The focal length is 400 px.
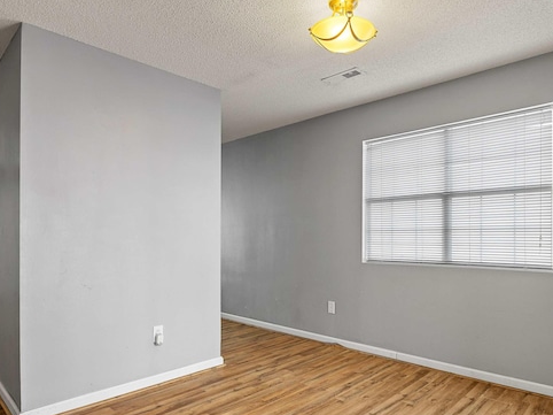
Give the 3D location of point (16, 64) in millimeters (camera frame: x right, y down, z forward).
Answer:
(-1739, -950, 2815)

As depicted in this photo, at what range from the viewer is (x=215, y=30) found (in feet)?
9.16

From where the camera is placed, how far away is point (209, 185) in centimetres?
375

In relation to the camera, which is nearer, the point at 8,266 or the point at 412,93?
the point at 8,266

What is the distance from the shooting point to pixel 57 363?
2732 millimetres

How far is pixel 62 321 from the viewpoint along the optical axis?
2.78 meters

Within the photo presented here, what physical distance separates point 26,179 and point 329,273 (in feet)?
9.90

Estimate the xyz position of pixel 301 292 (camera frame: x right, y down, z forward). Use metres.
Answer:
(0.30, 1.03, 4.80)

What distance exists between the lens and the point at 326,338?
4452 millimetres

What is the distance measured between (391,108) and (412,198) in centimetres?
93

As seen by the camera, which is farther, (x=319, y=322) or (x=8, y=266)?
(x=319, y=322)

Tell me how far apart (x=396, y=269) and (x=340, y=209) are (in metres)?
0.94

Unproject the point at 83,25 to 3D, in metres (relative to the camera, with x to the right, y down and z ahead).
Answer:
(-1.27, -1.19, 2.76)

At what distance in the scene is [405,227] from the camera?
389cm

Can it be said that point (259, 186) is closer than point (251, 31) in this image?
No

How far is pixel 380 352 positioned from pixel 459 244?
1.34 meters

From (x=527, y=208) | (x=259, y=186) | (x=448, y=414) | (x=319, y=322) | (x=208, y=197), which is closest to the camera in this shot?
(x=448, y=414)

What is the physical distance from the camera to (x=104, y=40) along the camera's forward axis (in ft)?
9.71

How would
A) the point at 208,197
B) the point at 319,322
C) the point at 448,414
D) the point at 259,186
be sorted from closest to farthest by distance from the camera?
1. the point at 448,414
2. the point at 208,197
3. the point at 319,322
4. the point at 259,186

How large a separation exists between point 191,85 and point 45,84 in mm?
1193

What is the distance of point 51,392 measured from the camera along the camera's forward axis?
2678 mm

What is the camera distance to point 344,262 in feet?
14.3

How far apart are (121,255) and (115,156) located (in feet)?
2.47
